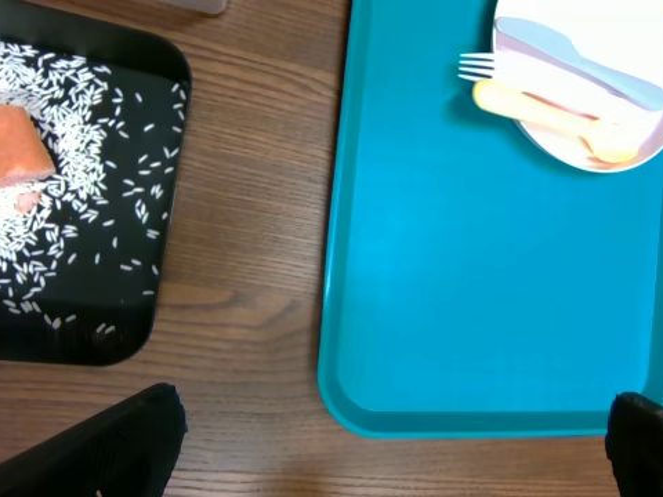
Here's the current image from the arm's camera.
How far would the fingers have to move in a straight line to touch the yellow spoon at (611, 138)? (in cm) Round it. Reply in plain English.
The Euclidean distance from the gripper fingertips to the yellow spoon is 35 cm.
